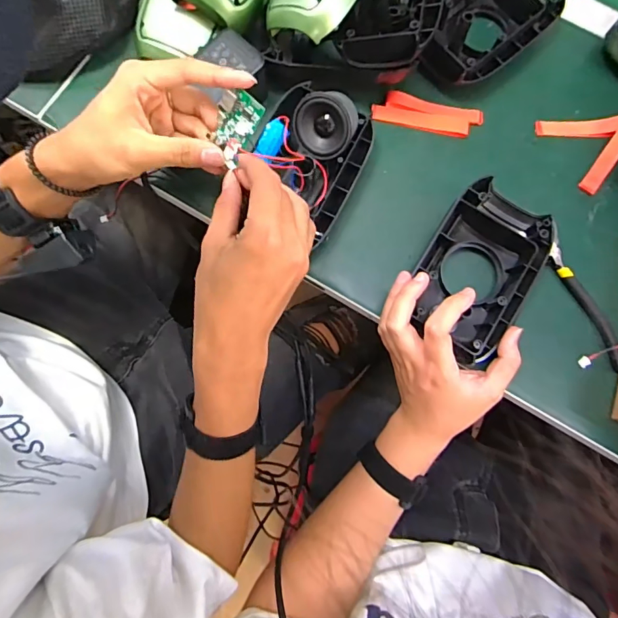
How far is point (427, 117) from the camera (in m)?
0.451
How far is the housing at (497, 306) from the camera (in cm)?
39.7
